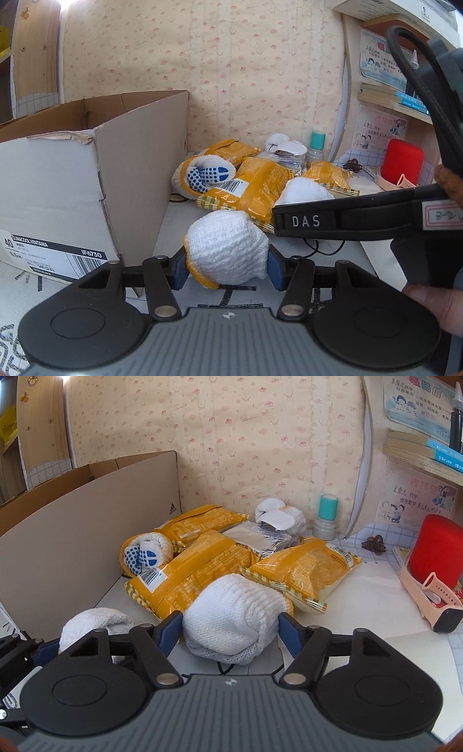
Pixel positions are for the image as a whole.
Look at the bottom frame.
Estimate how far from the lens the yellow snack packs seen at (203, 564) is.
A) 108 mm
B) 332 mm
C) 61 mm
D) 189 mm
D
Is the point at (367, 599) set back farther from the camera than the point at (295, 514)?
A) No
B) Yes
A
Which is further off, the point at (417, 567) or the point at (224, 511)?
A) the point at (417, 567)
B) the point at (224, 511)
B
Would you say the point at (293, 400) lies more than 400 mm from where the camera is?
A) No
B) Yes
A
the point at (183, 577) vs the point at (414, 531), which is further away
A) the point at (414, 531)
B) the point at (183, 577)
A
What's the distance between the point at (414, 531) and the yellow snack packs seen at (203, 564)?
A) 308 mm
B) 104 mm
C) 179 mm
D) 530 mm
A
